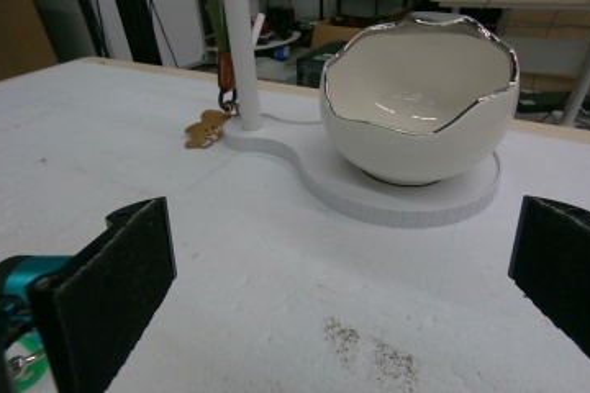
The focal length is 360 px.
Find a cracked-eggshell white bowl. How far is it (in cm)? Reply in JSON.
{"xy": [420, 77], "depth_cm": 29.2}
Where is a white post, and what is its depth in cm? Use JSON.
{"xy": [246, 81], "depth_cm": 32.6}
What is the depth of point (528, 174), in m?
0.298
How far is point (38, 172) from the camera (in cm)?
32.4
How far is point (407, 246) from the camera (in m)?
0.235
